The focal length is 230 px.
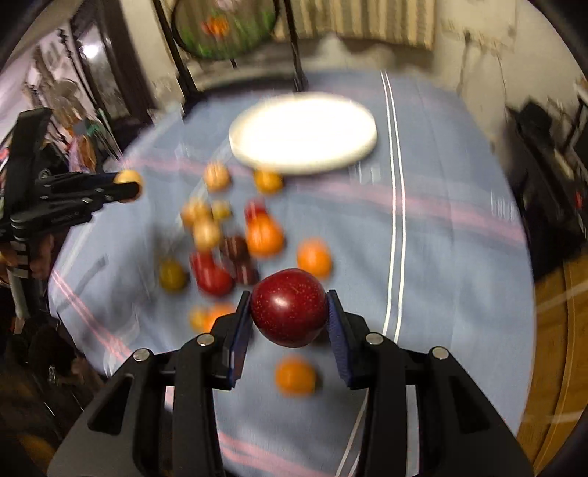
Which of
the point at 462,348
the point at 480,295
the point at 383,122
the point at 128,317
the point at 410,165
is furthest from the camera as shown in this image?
the point at 383,122

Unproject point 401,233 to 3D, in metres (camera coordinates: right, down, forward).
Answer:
(0.134, -0.007, 0.252)

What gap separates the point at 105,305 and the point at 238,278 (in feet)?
0.819

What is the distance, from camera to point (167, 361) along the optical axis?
6.3 centimetres

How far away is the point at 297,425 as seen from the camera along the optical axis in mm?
164

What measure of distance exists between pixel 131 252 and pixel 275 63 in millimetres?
1204

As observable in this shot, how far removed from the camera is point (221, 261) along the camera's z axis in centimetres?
26.9

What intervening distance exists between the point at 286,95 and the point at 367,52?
71.6 cm

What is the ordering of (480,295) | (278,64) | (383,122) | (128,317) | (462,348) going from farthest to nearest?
(278,64) → (383,122) → (128,317) → (480,295) → (462,348)

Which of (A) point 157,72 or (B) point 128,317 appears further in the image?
(A) point 157,72

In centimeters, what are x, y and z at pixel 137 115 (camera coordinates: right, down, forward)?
(-111.8, -90.7, 117.7)

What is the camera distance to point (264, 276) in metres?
0.256

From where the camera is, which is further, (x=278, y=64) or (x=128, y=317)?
(x=278, y=64)

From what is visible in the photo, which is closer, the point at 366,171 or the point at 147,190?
the point at 366,171

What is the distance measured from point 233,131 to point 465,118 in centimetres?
53.7

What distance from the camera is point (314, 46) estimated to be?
2.713 ft

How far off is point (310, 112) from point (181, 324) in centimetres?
44.4

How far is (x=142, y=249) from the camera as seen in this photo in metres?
0.304

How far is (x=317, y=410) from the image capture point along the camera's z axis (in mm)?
171

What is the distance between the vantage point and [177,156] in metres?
0.424

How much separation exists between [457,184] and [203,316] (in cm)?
39.1

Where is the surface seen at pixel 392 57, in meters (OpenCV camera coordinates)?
(0.493, -0.888, 0.748)

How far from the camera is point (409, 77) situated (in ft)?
1.576
